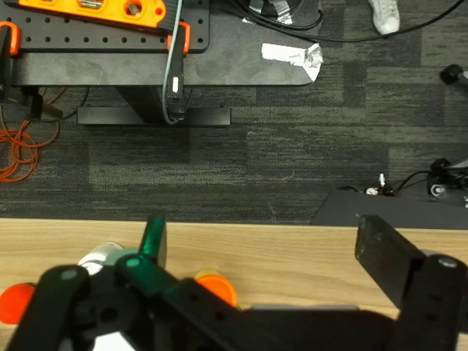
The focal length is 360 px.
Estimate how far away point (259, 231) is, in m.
0.428
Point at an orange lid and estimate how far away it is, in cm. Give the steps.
Pixel: (216, 283)
Endpoints: (204, 275), (236, 297)
Apparent size = sqrt((236 - 204)^2 + (297 - 275)^2) = 39 px
Physical size ≈ 4.0 cm
Depth = focal length * physical size / apparent size = 360 * 4.0 / 39 = 36.9 cm
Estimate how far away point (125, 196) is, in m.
1.491
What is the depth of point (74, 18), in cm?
48.2
